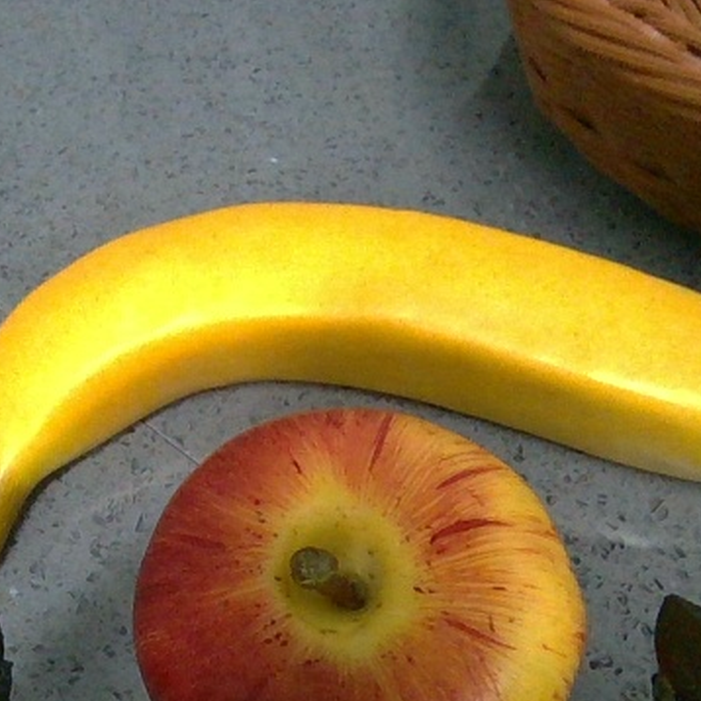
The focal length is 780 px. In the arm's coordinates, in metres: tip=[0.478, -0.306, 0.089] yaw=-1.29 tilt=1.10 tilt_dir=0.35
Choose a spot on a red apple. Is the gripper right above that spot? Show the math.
Red apple: at (363, 623)
Going straight down, the gripper lands at: (312, 623)
Offset right in the picture ≈ 0.007 m
Offset up in the picture ≈ 0.000 m
Picture right, in the arm's axes = (cos(yaw), sin(yaw)) = (cos(-1.29), sin(-1.29)) = (0.277, -0.961)
Picture up, in the arm's axes = (-sin(yaw), cos(yaw)) = (0.961, 0.277)
Move = offset right × picture right + offset up × picture up = 0.007 × (0.277, -0.961) + 0.000 × (0.961, 0.277) = (0.002, -0.007) m
Target = tip + move = (0.478, -0.306) + (0.002, -0.007) = (0.480, -0.313) m
Length of the move = √(0.002² + (-0.007)²) = 0.007 m
Lined up (within 0.02 m)? 0.007 < 0.02, so yes
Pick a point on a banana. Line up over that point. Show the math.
Banana: at (398, 327)
Going straight down, the gripper lands at: (312, 623)
Offset right in the picture ≈ 0.020 m
Offset up in the picture ≈ 0.074 m
Picture right, in the arm's axes = (cos(yaw), sin(yaw)) = (cos(-1.29), sin(-1.29)) = (0.277, -0.961)
Picture up, in the arm's axes = (-sin(yaw), cos(yaw)) = (0.961, 0.277)
Move = offset right × picture right + offset up × picture up = 0.020 × (0.277, -0.961) + 0.074 × (0.961, 0.277) = (0.077, 0.001) m
Target = tip + move = (0.478, -0.306) + (0.077, 0.001) = (0.555, -0.305) m
Length of the move = √(0.077² + 0.001²) = 0.077 m
Lined up already (within 0.02 m)? 0.077 ≥ 0.02, so no
